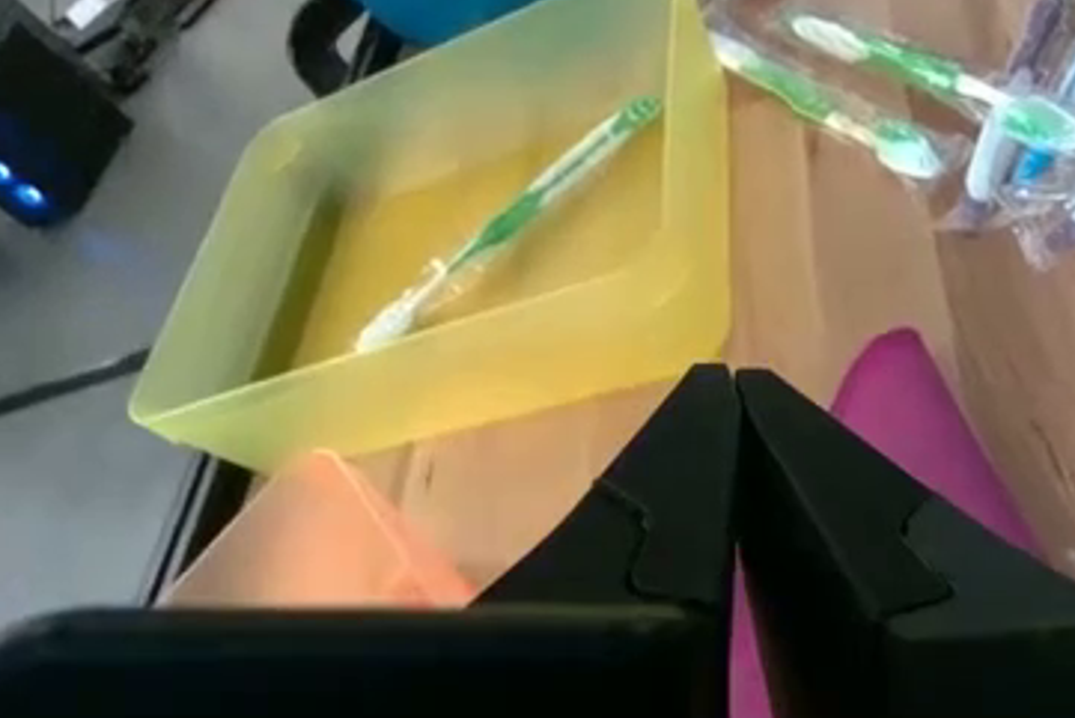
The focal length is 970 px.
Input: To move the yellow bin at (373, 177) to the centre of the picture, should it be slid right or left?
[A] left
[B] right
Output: B
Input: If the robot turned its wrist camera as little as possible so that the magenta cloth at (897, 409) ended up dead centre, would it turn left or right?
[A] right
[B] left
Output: A
